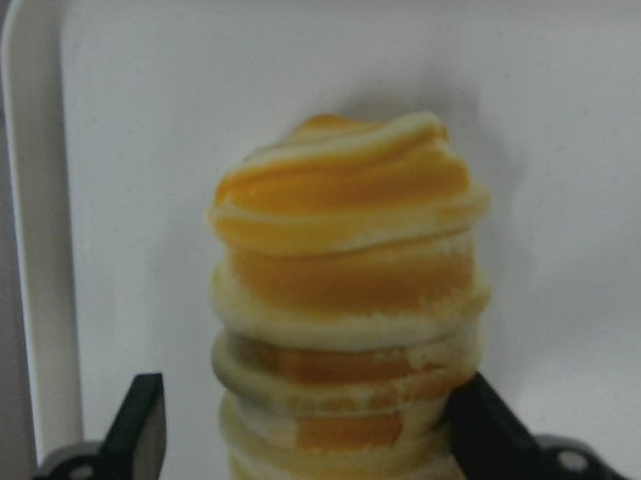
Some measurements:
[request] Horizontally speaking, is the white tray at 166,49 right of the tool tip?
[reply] No
